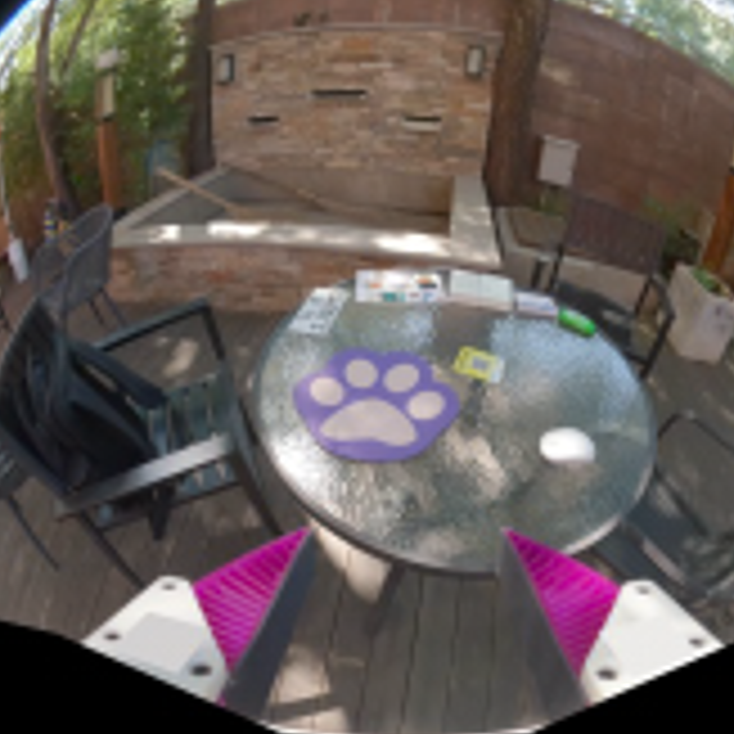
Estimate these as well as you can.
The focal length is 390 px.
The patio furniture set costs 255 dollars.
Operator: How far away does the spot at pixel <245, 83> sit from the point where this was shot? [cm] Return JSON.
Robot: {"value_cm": 283}
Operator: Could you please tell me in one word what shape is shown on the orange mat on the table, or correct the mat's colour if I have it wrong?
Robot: Purple
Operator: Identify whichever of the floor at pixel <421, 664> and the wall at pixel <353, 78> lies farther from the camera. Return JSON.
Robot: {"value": "wall"}
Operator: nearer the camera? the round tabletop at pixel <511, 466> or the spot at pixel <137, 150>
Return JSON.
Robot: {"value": "round tabletop at pixel <511, 466>"}
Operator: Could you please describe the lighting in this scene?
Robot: Daylight with dappled shade
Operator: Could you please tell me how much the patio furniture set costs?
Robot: The patio furniture set costs 255 dollars.
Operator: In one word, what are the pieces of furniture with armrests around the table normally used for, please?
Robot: Sitting
